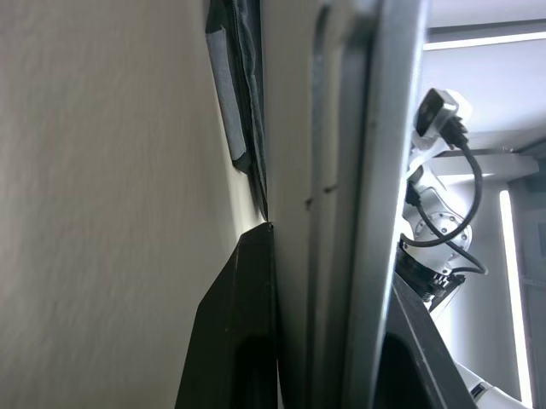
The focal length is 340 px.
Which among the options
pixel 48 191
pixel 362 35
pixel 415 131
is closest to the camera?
pixel 362 35

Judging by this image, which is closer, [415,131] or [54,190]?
[54,190]

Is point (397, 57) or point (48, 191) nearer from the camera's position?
point (397, 57)

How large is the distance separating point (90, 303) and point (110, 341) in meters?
0.011

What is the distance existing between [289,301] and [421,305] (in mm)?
28

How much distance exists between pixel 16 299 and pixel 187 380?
33mm

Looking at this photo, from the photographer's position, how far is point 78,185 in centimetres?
7.3

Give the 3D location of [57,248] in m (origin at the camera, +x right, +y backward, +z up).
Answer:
(-0.043, -0.067, -0.009)

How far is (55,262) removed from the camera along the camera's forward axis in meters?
0.066

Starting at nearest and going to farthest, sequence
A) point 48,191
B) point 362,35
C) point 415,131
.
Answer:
point 362,35, point 48,191, point 415,131

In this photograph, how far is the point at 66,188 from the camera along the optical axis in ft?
0.228

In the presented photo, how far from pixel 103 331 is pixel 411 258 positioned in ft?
1.131

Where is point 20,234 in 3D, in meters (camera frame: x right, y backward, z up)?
(-0.045, -0.059, -0.006)

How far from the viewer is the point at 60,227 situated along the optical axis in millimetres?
68

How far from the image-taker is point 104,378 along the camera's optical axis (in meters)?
0.075

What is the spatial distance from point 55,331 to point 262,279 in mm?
42

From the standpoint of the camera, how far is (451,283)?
0.363 metres

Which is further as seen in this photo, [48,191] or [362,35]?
[48,191]

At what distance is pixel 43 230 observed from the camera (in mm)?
64

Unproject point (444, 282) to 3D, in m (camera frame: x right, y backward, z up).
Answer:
(0.185, -0.361, -0.086)

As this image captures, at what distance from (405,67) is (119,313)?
0.080 m

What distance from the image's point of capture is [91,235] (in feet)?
0.247

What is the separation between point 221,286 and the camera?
0.216 ft
